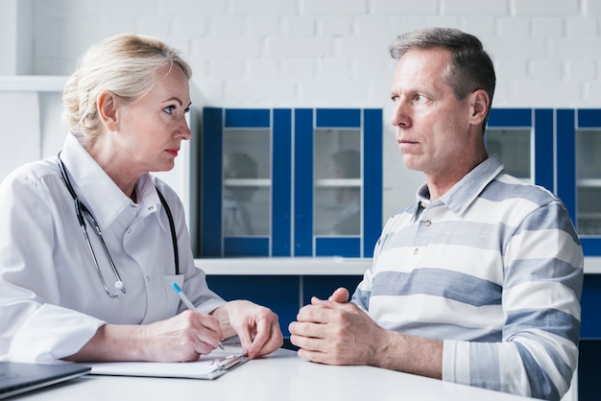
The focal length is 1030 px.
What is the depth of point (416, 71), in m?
1.99
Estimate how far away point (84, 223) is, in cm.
182.6
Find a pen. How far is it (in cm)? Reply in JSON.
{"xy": [187, 302], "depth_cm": 175.0}
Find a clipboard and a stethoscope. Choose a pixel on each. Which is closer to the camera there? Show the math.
Clipboard: pixel (172, 369), depth ≈ 157.2 cm
Stethoscope: pixel (95, 225), depth ≈ 185.2 cm
Depths: 157.2 < 185.2
Closer: clipboard
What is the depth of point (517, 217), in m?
1.77
